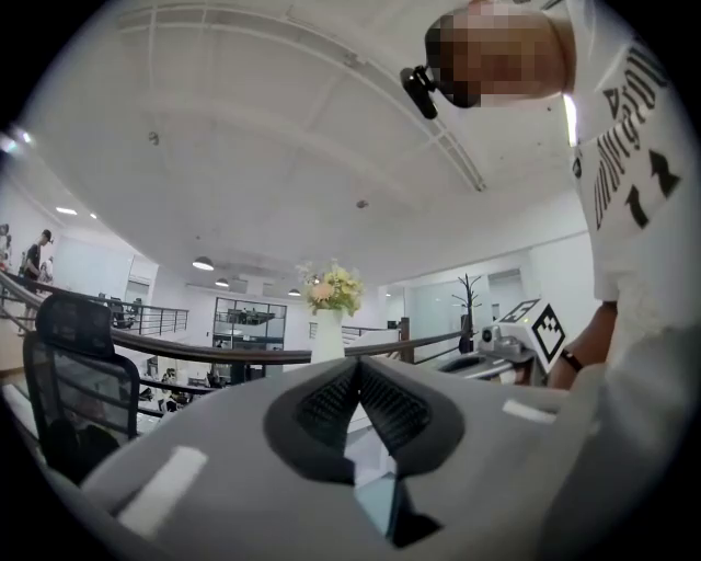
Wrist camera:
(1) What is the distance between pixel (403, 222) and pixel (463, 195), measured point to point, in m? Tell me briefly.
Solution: The distance from pixel (403, 222) to pixel (463, 195) is 1.415 meters.
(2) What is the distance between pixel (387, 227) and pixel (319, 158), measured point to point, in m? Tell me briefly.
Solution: The distance from pixel (387, 227) to pixel (319, 158) is 2.164 meters.
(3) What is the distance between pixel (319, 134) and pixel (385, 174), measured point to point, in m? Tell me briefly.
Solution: The distance from pixel (319, 134) to pixel (385, 174) is 1.241 meters.
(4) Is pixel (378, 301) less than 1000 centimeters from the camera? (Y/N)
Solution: Y.
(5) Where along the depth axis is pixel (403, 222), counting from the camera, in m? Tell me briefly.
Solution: Pixel (403, 222) appears at a camera distance of 3.628 meters.
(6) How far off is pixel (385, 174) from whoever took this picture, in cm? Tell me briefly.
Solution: From where the picture was taken, pixel (385, 174) is about 252.3 centimeters away.
